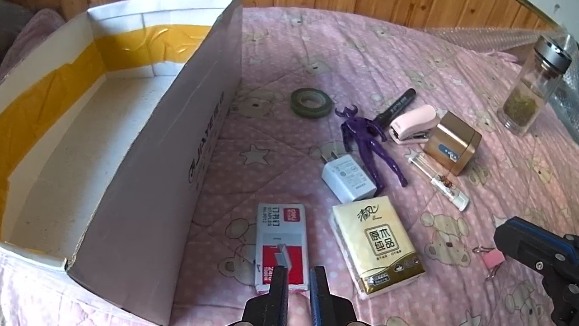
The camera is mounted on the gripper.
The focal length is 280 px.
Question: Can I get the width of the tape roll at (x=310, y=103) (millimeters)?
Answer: 49 millimeters.

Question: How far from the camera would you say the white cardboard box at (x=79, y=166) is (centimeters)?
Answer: 23.4 centimeters.

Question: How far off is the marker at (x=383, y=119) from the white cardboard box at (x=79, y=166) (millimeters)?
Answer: 347 millimeters.

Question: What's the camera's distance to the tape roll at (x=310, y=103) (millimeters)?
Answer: 313 millimeters.

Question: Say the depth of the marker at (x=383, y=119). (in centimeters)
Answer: 30.3 centimeters.

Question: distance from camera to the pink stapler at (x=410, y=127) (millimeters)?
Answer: 278 millimeters.

